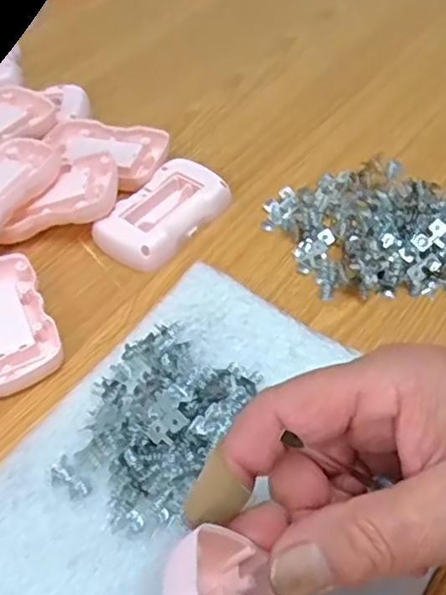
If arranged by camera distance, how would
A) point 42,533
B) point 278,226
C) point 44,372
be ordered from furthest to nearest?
point 278,226, point 44,372, point 42,533

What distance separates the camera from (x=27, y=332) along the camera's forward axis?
34.6 centimetres

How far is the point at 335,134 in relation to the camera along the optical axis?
46.6cm

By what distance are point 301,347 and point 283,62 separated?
0.985ft

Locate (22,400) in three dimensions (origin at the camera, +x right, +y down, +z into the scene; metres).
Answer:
(-0.104, 0.054, 0.335)

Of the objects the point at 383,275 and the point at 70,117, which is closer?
the point at 383,275

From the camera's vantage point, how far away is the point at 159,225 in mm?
387

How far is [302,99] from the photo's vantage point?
0.50m

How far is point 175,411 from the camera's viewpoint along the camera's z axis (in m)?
0.29

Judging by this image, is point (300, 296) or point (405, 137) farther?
point (405, 137)

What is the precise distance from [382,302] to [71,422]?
18.0 cm

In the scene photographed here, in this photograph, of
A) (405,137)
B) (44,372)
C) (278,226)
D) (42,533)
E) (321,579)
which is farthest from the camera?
(405,137)

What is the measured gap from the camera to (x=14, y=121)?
45.2cm

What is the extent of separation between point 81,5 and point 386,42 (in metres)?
0.29

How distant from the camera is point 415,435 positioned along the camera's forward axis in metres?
0.19

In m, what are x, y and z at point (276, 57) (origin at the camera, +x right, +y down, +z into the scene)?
(0.046, -0.205, 0.533)

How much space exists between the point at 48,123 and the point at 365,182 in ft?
0.76

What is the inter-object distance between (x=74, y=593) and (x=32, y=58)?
0.45 meters

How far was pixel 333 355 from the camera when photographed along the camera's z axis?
1.069 feet

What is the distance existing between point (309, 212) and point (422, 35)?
0.876 feet

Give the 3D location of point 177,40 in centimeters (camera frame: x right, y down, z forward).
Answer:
(-4.0, -22.9, 55.8)

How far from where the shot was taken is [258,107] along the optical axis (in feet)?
1.61

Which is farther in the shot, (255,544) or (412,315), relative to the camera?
(412,315)
